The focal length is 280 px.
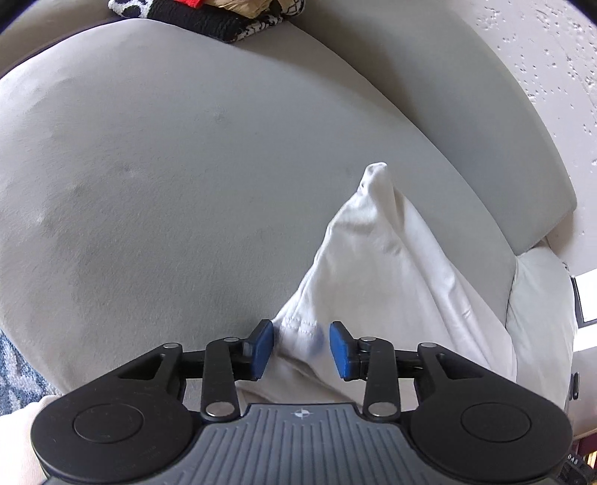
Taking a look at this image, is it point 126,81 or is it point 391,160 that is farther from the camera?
point 391,160

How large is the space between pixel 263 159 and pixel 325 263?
117 millimetres

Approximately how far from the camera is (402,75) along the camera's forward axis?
411mm

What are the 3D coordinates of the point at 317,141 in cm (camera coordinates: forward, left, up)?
(28.4, -1.6, 13.2)

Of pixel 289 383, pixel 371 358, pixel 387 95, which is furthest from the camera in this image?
pixel 387 95

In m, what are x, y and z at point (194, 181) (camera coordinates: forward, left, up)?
(0.194, 0.083, 0.061)

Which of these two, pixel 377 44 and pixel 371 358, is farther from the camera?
pixel 377 44

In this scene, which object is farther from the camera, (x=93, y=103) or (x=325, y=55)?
(x=325, y=55)

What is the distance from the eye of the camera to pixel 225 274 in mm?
183

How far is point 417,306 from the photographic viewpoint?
22.7 centimetres

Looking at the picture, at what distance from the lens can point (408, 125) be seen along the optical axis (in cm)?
42.7

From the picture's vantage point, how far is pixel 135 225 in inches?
6.32

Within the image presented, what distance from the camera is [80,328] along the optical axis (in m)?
0.122

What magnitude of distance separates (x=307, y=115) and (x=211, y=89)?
115 millimetres

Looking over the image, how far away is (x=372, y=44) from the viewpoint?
1.277 feet

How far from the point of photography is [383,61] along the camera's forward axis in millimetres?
404

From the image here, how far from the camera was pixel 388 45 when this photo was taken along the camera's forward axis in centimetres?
38.3

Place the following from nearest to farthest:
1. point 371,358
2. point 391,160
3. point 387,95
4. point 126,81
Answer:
point 371,358 → point 126,81 → point 391,160 → point 387,95

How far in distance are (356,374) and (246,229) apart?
0.139m

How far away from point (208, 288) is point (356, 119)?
0.307m

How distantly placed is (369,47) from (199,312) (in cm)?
53.0

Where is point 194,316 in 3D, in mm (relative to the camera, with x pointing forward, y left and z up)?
(162, 69, -35)

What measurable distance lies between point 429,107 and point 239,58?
36.1 centimetres
